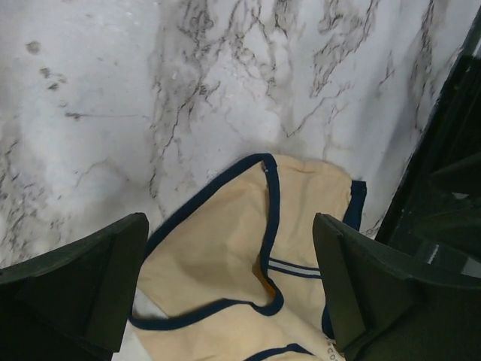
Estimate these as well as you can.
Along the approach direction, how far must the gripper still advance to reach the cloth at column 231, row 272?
Projected onto the approach axis, the distance from the fingertips to the cloth at column 231, row 272 comes to 0.3 inches.
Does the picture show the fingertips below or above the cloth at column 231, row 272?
In the picture, the fingertips are above the cloth at column 231, row 272.
